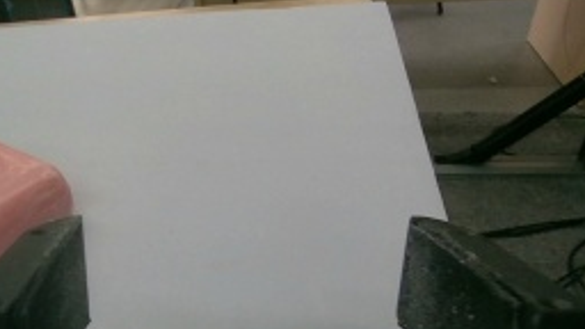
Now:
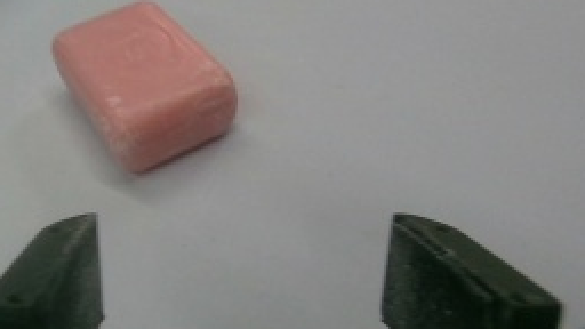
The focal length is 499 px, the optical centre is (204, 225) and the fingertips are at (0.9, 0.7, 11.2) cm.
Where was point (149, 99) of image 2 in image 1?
out of view
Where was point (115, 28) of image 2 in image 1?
out of view
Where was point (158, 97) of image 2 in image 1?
out of view
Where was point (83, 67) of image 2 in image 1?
out of view
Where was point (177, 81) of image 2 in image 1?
[6, 183]
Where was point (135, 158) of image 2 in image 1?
out of view
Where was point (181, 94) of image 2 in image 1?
[13, 193]
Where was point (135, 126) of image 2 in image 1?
out of view
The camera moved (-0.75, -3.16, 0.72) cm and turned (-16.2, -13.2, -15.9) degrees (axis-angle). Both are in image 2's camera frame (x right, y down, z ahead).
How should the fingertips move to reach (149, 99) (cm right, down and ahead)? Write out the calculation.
Same point in image 1: out of view, so can't triangulate
Estimated depth ≈ 17.7 cm
Right of the camera = (x - centre x) * depth / focal length = (149 - 204) * 17.7 / 499 = -2.0 cm
Down from the camera = (y - centre y) * depth / focal length = (99 - 225) * 17.7 / 499 = -4.5 cm
From the fingertips = (right, down, depth) - fingertips = (-2.0, -4.5, 17.7) - (0.9, 0.7, 11.2) = (-2.9, -5.2, 6.5) cm
Between the fingers? no
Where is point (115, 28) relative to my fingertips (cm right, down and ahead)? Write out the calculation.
Same point in image 1: out of view, so can't triangulate
Estimated depth ≈ 20.3 cm
Right of the camera = (x - centre x) * depth / focal length = (115 - 204) * 20.3 / 499 = -3.6 cm
Down from the camera = (y - centre y) * depth / focal length = (28 - 225) * 20.3 / 499 = -8.0 cm
From the fingertips = (right, down, depth) - fingertips = (-3.6, -8.0, 20.3) - (0.9, 0.7, 11.2) = (-4.5, -8.7, 9.1) cm
Between the fingers? no
